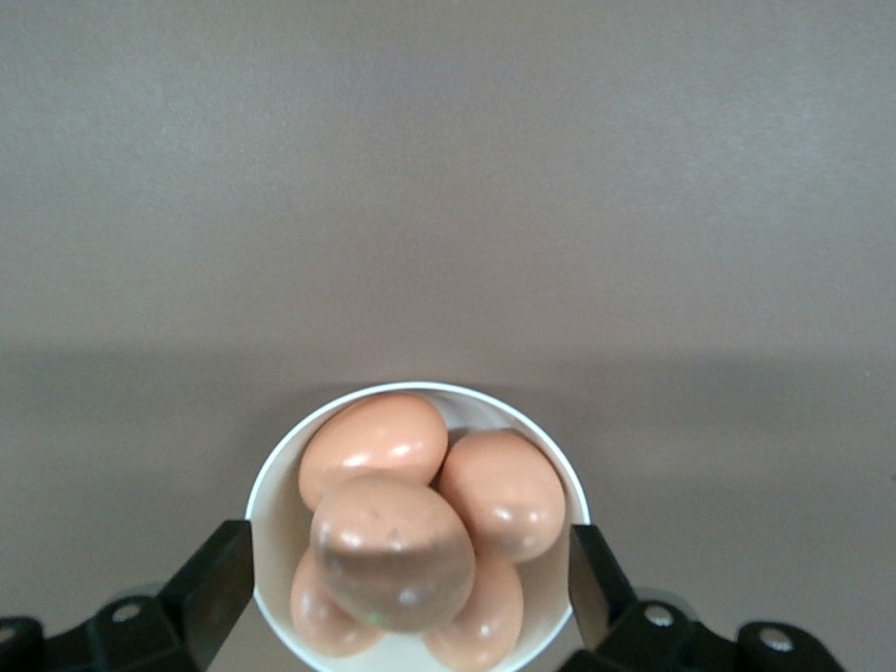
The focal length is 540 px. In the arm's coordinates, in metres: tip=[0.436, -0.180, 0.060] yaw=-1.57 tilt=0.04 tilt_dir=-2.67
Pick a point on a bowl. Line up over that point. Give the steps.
Bowl: pixel (277, 514)
Spot straight below the gripper: (416, 525)
Error right in the picture: about -0.052 m
Error up in the picture: about -0.010 m (measured parallel to the ground, though from here the point appears above the landing spot)
Picture right, in the arm's axes = (cos(yaw), sin(yaw)) = (cos(-1.57), sin(-1.57)) = (0.001, -1.000)
Picture up, in the arm's axes = (-sin(yaw), cos(yaw)) = (1.000, 0.001)
Move = error right * picture right + error up * picture up = -0.052 * (0.001, -1.000) + (-0.010) * (1.000, 0.001) = (-0.010, 0.052) m
New position = tip + move = (0.436, -0.180) + (-0.010, 0.052) = (0.426, -0.128) m
Length of the move = sqrt((-0.010)^2 + 0.052^2) = 0.053 m
Already lined up (within 0.02 m)? 0.053 >= 0.02, so no
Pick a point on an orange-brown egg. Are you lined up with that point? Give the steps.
Orange-brown egg: pixel (480, 636)
Spot straight below the gripper: (416, 525)
Error right in the picture: about 0.021 m
Error up in the picture: about -0.046 m
Picture right, in the arm's axes = (cos(yaw), sin(yaw)) = (cos(-1.57), sin(-1.57)) = (0.001, -1.000)
Picture up, in the arm's axes = (-sin(yaw), cos(yaw)) = (1.000, 0.001)
Move = error right * picture right + error up * picture up = 0.021 * (0.001, -1.000) + (-0.046) * (1.000, 0.001) = (-0.046, -0.021) m
New position = tip + move = (0.436, -0.180) + (-0.046, -0.021) = (0.390, -0.201) m
Length of the move = sqrt((-0.046)^2 + (-0.021)^2) = 0.051 m
Lined up (within 0.02 m)? 0.051 >= 0.02, so no
